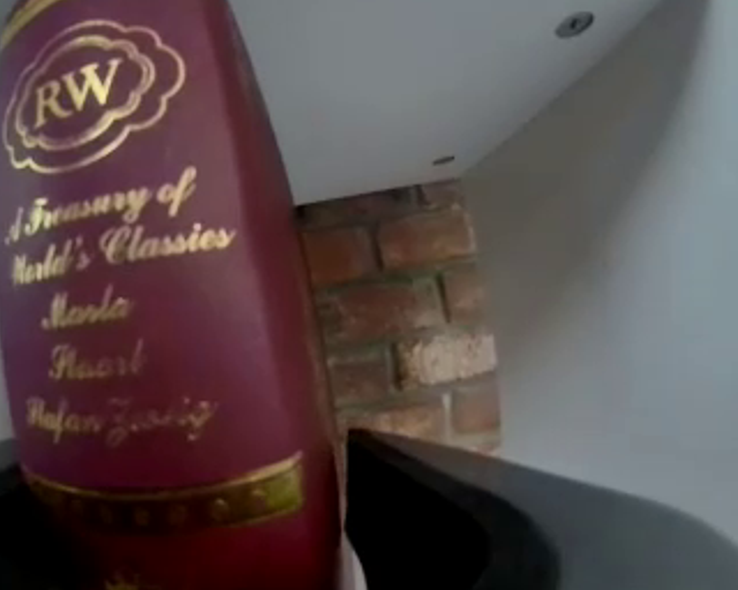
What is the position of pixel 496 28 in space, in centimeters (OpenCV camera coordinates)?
(4.7, -8.1, 9.8)

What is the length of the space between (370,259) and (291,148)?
0.198 meters

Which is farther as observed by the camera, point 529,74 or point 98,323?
point 529,74

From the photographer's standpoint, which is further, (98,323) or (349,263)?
(349,263)

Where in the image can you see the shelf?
[649,259]

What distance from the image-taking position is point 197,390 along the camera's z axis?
4.7 cm

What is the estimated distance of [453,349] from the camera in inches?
14.30

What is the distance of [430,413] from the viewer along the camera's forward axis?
36.0 cm

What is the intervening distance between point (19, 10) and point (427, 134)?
0.178 m

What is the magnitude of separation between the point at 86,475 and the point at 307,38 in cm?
11.3

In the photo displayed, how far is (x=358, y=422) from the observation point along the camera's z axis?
1.129 feet

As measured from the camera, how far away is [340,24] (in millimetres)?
79

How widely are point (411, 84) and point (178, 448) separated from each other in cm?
13.5

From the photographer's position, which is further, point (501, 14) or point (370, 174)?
point (370, 174)

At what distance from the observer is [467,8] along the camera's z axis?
8.6cm

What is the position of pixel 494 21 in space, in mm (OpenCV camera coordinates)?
(45, -80, 95)

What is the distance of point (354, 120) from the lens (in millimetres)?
142

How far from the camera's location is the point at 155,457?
1.79 inches
